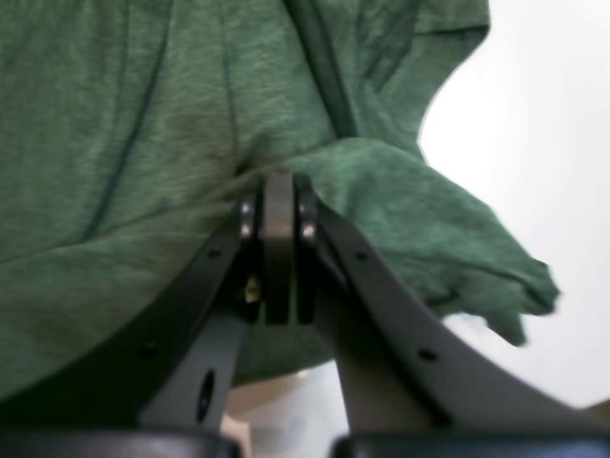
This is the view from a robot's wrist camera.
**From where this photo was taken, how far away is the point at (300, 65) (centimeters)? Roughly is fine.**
14

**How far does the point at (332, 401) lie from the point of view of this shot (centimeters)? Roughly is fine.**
17

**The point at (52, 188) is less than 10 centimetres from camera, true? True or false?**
false

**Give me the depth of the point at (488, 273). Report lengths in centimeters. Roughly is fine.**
14

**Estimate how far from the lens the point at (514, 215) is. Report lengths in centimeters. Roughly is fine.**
18

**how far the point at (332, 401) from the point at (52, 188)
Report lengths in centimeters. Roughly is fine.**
16

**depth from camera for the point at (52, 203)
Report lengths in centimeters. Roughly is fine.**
14

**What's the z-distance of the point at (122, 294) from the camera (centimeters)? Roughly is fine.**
13

